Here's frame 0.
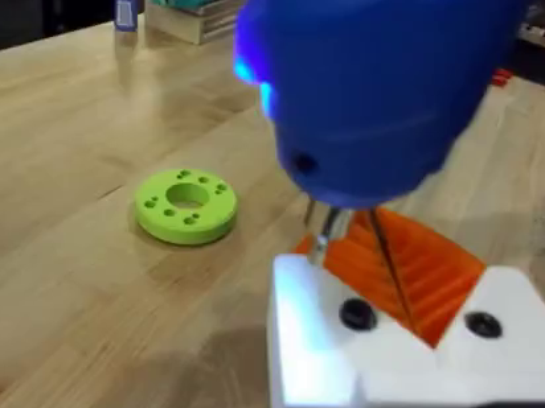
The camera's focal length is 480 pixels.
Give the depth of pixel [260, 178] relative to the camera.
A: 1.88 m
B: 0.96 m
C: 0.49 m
C: 0.49 m
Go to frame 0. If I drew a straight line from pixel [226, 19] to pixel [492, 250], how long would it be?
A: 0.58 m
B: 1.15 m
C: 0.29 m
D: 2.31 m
A: 0.58 m
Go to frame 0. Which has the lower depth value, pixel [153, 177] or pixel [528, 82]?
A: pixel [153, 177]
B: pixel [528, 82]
A: pixel [153, 177]
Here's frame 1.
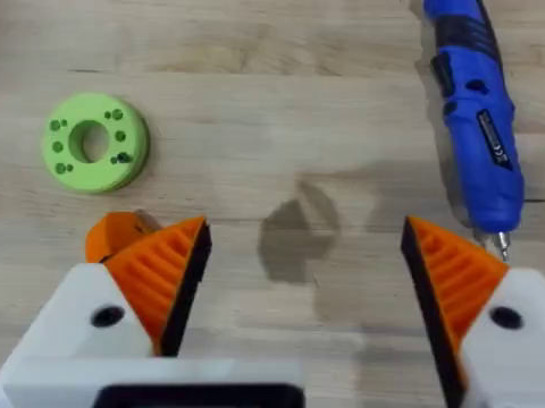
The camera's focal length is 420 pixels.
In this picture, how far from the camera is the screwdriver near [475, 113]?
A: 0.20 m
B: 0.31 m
B: 0.31 m
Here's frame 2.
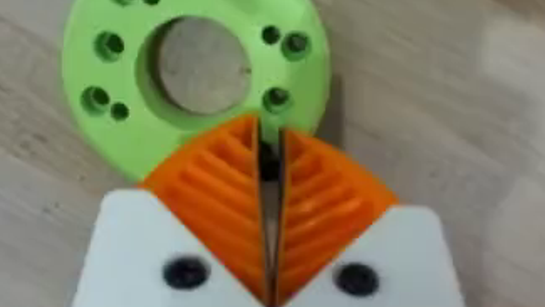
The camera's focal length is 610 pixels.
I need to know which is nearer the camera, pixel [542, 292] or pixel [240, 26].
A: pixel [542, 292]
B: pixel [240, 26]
B: pixel [240, 26]
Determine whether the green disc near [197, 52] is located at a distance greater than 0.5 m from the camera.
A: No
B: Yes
A: No
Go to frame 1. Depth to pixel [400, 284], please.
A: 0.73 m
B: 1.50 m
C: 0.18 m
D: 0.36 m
D: 0.36 m
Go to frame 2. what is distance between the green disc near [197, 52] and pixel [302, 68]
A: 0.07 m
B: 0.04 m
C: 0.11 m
B: 0.04 m
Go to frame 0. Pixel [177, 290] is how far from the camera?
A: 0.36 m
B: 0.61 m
A: 0.36 m
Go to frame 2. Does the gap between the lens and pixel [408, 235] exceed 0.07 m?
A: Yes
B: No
A: Yes
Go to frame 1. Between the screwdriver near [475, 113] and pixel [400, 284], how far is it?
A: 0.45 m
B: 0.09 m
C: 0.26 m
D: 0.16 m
D: 0.16 m
